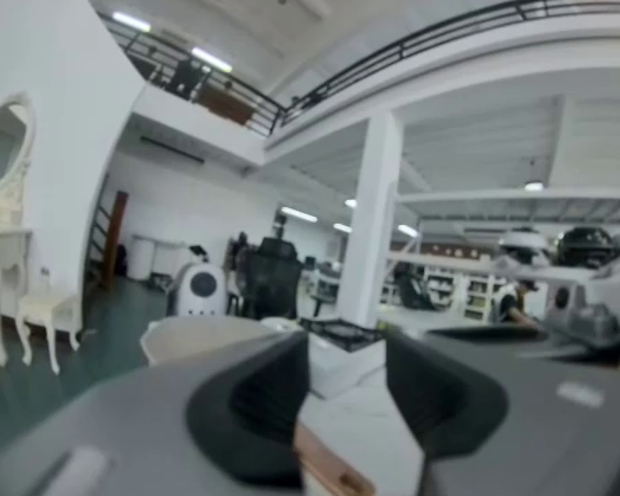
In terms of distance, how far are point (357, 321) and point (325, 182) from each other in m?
3.309

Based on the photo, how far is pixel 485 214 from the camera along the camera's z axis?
1.224 metres

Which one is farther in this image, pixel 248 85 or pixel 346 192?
pixel 346 192

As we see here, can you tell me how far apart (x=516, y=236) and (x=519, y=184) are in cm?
235.9

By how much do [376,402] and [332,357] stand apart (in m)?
0.138

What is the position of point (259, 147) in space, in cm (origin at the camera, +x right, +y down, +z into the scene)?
(-88.8, -165.4, 327.7)

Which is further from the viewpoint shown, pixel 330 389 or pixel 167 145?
pixel 167 145

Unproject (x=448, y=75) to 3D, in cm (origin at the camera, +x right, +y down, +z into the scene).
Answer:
(98.7, -128.4, 103.3)

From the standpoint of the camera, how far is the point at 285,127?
274.7 cm

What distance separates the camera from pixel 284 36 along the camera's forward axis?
3.741 m

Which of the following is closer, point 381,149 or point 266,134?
point 381,149

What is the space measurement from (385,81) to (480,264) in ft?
5.483

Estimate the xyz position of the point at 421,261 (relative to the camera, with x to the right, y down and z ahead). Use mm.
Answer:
(685, 96, 1174)

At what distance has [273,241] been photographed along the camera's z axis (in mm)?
1776

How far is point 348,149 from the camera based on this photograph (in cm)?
268.9

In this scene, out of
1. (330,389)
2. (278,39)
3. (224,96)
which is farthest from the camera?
(278,39)

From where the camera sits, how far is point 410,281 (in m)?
1.641

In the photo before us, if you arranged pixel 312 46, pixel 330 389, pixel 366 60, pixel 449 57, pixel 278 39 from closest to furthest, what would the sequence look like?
1. pixel 330 389
2. pixel 449 57
3. pixel 366 60
4. pixel 312 46
5. pixel 278 39

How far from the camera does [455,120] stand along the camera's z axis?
5.047 feet

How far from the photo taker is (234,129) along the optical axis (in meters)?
2.979

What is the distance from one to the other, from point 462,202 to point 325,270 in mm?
5220

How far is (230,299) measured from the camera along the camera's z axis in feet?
5.265

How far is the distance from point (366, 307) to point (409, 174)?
2138mm
